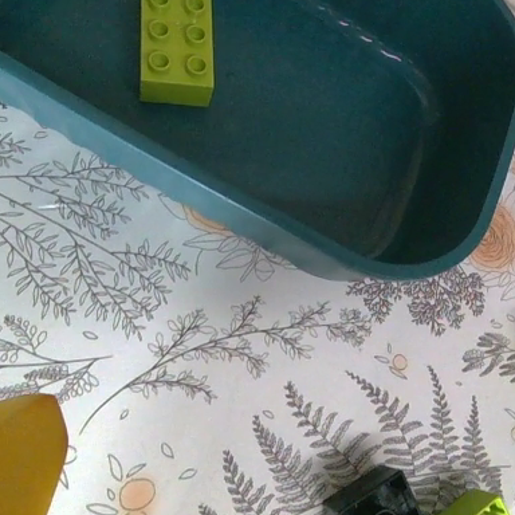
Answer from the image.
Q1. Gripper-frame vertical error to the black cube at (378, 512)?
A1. Down 11.9 centimetres.

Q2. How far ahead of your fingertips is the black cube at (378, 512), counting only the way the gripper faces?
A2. 6.5 centimetres.

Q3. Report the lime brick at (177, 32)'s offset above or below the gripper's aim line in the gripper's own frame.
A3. Up 4.7 centimetres.

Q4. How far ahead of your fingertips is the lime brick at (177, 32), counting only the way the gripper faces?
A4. 17.8 centimetres.

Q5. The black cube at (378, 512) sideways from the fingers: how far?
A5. Right 2.4 centimetres.

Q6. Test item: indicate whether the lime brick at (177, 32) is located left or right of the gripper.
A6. Left.

